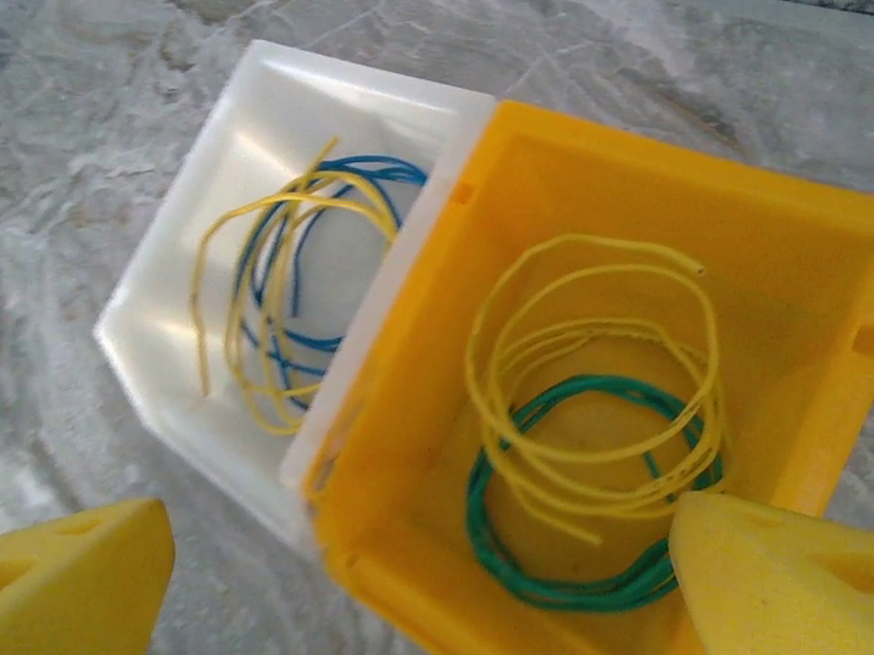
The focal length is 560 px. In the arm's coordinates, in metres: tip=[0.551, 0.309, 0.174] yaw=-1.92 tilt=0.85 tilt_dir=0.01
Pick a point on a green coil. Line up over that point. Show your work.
Green coil: at (530, 570)
Where the gripper would land: (548, 511)
Offset right in the image ≈ -0.012 m
Offset up in the image ≈ -0.022 m
Image right, in the arm's axes = (cos(yaw), sin(yaw)) = (cos(-1.92), sin(-1.92)) = (-0.342, -0.940)
Image up, in the arm's axes = (-sin(yaw), cos(yaw)) = (0.940, -0.342)
Move = offset right * image right + offset up * image up = -0.012 * (-0.342, -0.940) + (-0.022) * (0.940, -0.342) = (-0.017, 0.019) m
Target = tip + move = (0.551, 0.309) + (-0.017, 0.019) = (0.534, 0.328) m
Distance to move = sqrt((-0.017)^2 + 0.019^2) = 0.025 m
Lined up before the move (within 0.02 m)? 0.025 >= 0.02, so no
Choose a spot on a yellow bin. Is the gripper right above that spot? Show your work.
Yellow bin: at (774, 253)
Where the gripper would land: (548, 511)
Offset right in the image ≈ 0.076 m
Offset up in the image ≈ 0.068 m
Image right, in the arm's axes = (cos(yaw), sin(yaw)) = (cos(-1.92), sin(-1.92)) = (-0.342, -0.940)
Image up, in the arm's axes = (-sin(yaw), cos(yaw)) = (0.940, -0.342)
Move = offset right * image right + offset up * image up = 0.076 * (-0.342, -0.940) + 0.068 * (0.940, -0.342) = (0.038, -0.095) m
Target = tip + move = (0.551, 0.309) + (0.038, -0.095) = (0.589, 0.214) m
Distance to move = sqrt(0.038^2 + (-0.095)^2) = 0.102 m
Lined up (within 0.02 m)? 0.102 >= 0.02, so no
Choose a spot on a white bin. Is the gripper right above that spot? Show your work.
White bin: at (158, 312)
Where the gripper would land: (548, 511)
Offset right in the image ≈ -0.152 m
Offset up in the image ≈ 0.083 m
Image right, in the arm's axes = (cos(yaw), sin(yaw)) = (cos(-1.92), sin(-1.92)) = (-0.342, -0.940)
Image up, in the arm's axes = (-sin(yaw), cos(yaw)) = (0.940, -0.342)
Move = offset right * image right + offset up * image up = -0.152 * (-0.342, -0.940) + 0.083 * (0.940, -0.342) = (0.130, 0.114) m
Target = tip + move = (0.551, 0.309) + (0.130, 0.114) = (0.681, 0.423) m
Distance to move = sqrt(0.130^2 + 0.114^2) = 0.173 m
Lined up (within 0.02 m)? 0.173 >= 0.02, so no
